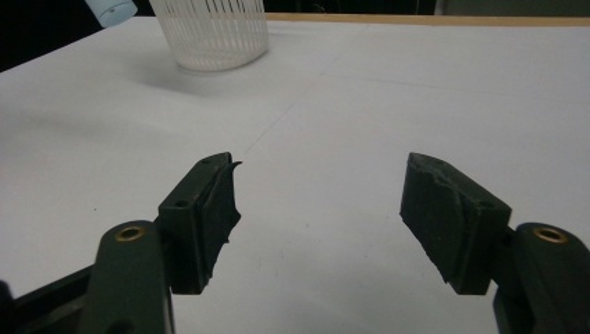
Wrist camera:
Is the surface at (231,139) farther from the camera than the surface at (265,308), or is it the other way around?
the surface at (231,139)

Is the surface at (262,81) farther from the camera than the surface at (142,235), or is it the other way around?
the surface at (262,81)

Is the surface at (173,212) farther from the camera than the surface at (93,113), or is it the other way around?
the surface at (93,113)

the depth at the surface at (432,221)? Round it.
9 cm

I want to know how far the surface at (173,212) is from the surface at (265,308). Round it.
9 cm

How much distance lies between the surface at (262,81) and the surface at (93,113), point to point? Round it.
18 cm

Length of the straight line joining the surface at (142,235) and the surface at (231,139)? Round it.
19 cm

